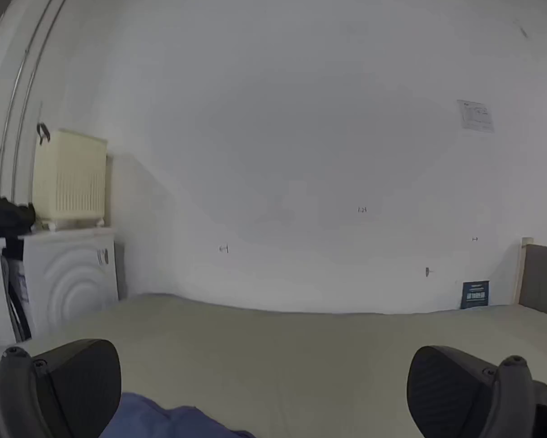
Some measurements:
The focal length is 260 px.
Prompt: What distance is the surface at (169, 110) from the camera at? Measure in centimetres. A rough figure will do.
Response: 125

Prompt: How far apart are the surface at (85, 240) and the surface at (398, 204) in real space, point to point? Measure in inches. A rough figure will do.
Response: 57

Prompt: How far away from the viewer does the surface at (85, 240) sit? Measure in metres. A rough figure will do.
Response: 0.97

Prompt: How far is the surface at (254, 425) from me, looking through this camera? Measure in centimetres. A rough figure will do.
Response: 40

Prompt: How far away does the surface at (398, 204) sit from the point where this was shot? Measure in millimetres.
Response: 1083

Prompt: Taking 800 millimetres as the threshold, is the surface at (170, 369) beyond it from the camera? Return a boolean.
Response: false

